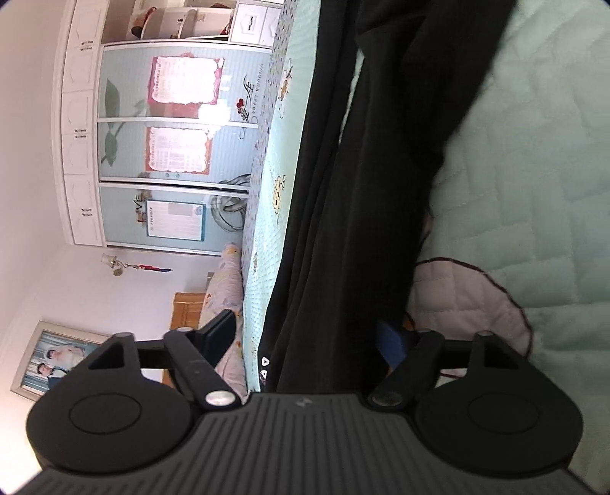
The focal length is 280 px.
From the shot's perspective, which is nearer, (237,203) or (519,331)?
(519,331)

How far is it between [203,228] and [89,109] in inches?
69.48

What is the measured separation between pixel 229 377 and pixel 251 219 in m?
0.779

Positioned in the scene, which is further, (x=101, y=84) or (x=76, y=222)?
(x=76, y=222)

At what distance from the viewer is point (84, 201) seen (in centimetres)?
232.3

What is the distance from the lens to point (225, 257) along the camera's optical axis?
1889mm

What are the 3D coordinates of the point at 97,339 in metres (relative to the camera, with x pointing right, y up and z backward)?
(-1.641, -0.726, -1.706)

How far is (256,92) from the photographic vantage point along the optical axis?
86.67 inches

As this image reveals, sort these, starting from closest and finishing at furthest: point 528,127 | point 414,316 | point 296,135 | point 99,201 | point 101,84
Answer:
1. point 528,127
2. point 414,316
3. point 296,135
4. point 101,84
5. point 99,201

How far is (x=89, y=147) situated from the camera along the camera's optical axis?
204.9 cm

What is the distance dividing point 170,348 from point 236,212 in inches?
112.02

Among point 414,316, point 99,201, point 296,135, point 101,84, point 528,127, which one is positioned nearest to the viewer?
point 528,127

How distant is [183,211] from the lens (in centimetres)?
268.9

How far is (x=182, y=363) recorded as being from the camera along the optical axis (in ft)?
0.221

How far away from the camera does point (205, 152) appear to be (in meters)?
2.429

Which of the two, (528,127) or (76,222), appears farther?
(76,222)

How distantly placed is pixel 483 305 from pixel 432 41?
129mm

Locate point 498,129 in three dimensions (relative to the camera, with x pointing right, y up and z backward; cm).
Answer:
(8.1, 5.0, -9.2)

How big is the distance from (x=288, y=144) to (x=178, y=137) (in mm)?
2205

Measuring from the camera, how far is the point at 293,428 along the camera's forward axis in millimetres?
50

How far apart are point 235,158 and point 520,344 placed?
2699 millimetres

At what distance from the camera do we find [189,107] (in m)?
2.145

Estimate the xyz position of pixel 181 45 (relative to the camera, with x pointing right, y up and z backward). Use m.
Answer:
(-1.060, 1.722, -1.797)
